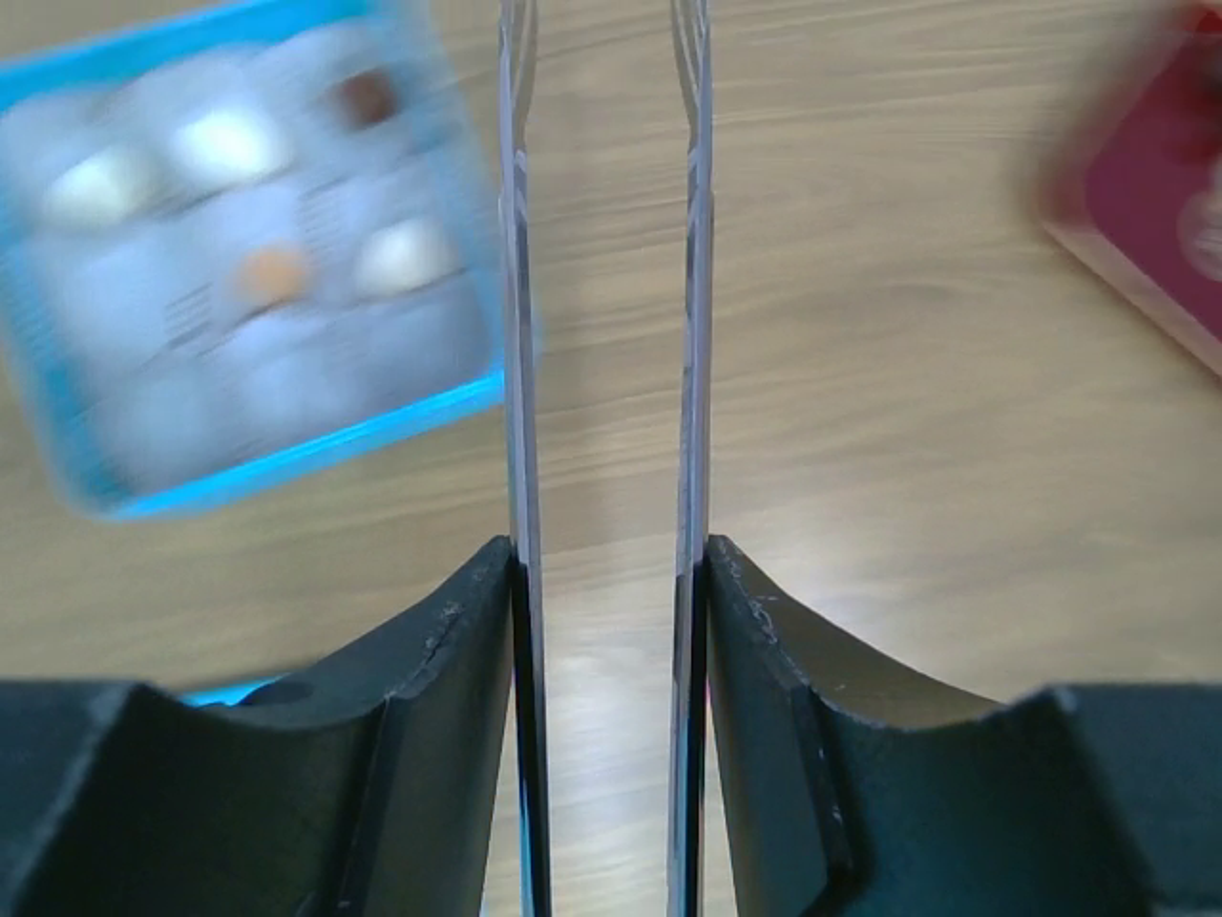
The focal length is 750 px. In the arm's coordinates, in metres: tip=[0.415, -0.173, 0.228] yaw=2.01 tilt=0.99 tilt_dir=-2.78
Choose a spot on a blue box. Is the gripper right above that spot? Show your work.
Blue box: at (52, 396)
Spot straight below the gripper: (563, 547)
Gap right in the picture ≈ -0.221 m
Gap up in the picture ≈ 0.066 m
Picture right, in the arm's axes = (cos(yaw), sin(yaw)) = (cos(2.01), sin(2.01)) = (-0.425, 0.905)
Picture up, in the arm's axes = (-sin(yaw), cos(yaw)) = (-0.905, -0.425)
Move = gap right × picture right + gap up × picture up = -0.221 × (-0.425, 0.905) + 0.066 × (-0.905, -0.425) = (0.034, -0.228) m
New position = tip + move = (0.415, -0.173) + (0.034, -0.228) = (0.449, -0.401) m
Length of the move = √(0.034² + (-0.228)²) = 0.231 m
Lined up (within 0.02 m)? 0.231 ≥ 0.02, so no
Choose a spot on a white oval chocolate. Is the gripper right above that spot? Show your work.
White oval chocolate: at (409, 256)
Spot straight below the gripper: (563, 547)
Gap right in the picture ≈ -0.072 m
Gap up in the picture ≈ 0.133 m
Picture right, in the arm's axes = (cos(yaw), sin(yaw)) = (cos(2.01), sin(2.01)) = (-0.425, 0.905)
Picture up, in the arm's axes = (-sin(yaw), cos(yaw)) = (-0.905, -0.425)
Move = gap right × picture right + gap up × picture up = -0.072 × (-0.425, 0.905) + 0.133 × (-0.905, -0.425) = (-0.090, -0.122) m
New position = tip + move = (0.415, -0.173) + (-0.090, -0.122) = (0.325, -0.295) m
Length of the move = √((-0.090)² + (-0.122)²) = 0.152 m
Lined up (within 0.02 m)? 0.152 ≥ 0.02, so no
